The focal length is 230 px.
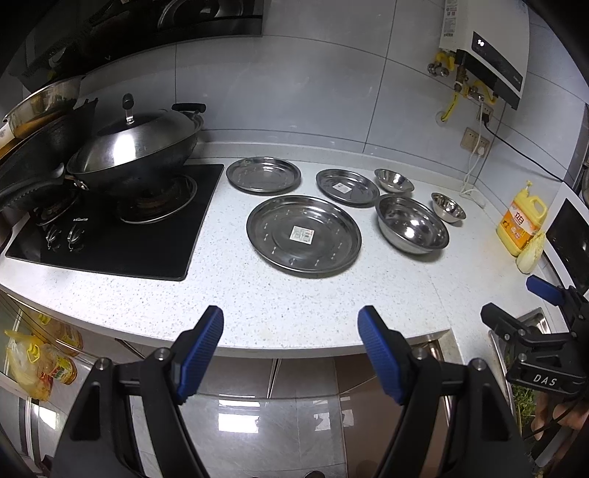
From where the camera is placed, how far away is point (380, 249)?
16.47 inches

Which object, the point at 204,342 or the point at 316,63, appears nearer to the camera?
the point at 204,342

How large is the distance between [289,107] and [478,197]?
0.836m

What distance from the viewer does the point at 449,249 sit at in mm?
456

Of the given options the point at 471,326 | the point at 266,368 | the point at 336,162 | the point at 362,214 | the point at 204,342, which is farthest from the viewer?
the point at 336,162

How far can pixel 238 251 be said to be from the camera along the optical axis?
371 mm

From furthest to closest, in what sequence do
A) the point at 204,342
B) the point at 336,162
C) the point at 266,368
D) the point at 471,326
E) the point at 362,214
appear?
the point at 336,162, the point at 362,214, the point at 266,368, the point at 471,326, the point at 204,342

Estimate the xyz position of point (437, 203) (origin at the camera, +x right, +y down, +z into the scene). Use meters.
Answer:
(0.435, -0.132, 0.569)

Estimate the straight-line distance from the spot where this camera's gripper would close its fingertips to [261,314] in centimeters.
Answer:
17.9

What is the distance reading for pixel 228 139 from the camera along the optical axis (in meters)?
0.604

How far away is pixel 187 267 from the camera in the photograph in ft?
1.076

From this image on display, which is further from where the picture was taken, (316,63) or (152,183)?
(316,63)

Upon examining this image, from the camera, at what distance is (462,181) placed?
28.41 inches

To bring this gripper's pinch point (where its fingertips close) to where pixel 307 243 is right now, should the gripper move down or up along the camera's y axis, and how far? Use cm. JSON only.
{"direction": "up", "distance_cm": 4.1}

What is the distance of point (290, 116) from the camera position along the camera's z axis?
0.570 metres

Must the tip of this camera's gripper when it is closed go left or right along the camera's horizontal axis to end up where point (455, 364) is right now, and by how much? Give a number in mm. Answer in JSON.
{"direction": "right", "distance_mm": 68}

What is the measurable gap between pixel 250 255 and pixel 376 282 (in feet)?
0.705

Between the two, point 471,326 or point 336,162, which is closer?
point 471,326

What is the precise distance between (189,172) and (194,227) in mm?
234

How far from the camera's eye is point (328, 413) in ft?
2.684

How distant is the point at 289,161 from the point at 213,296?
18.99 inches

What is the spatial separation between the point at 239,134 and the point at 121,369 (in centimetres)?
66.0

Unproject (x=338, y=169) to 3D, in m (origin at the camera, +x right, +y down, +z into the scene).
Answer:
(0.133, -0.219, 0.603)

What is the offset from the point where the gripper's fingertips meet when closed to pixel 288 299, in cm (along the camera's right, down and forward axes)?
(-0.5, 4.0, 18.8)

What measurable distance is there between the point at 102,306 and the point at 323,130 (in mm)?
683

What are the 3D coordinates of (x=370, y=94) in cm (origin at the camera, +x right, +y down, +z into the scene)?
(23.1, -44.5, 52.3)

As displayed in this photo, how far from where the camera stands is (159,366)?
2.51 inches
